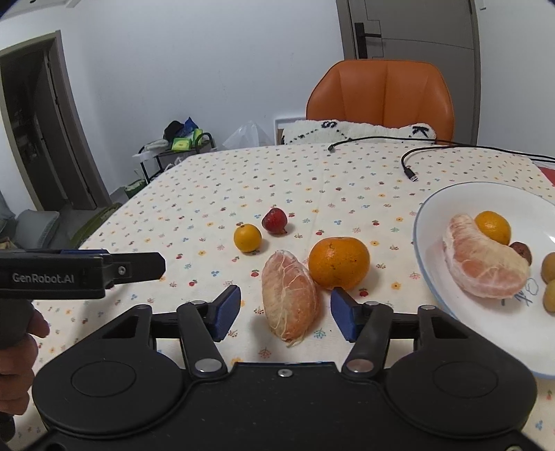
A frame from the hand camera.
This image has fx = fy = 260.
Which one's nearer, the orange chair located at (380, 94) or the small yellow-orange citrus located at (247, 237)? The small yellow-orange citrus.
From where this photo was taken, how far away is the white round plate located at (461, 198)? No need to be exact. 20 cm.
Quick check: the small red fruit located at (274, 220) wider than 1.7 cm? Reply YES or NO. YES.
Calculate the distance from the orange chair located at (380, 94) to the large orange mandarin located at (339, 263). No need to be exact. 75 cm.
Camera distance of the peeled pink pomelo segment located at (290, 299)? No need to be exact. 16 cm.
Need depth of the small red fruit located at (274, 220) from the camera. No need to be exact. 24 cm.
Between the floral-cloth tabletop located at (208, 194) and the large orange mandarin located at (339, 263), which is at greater depth? The floral-cloth tabletop.
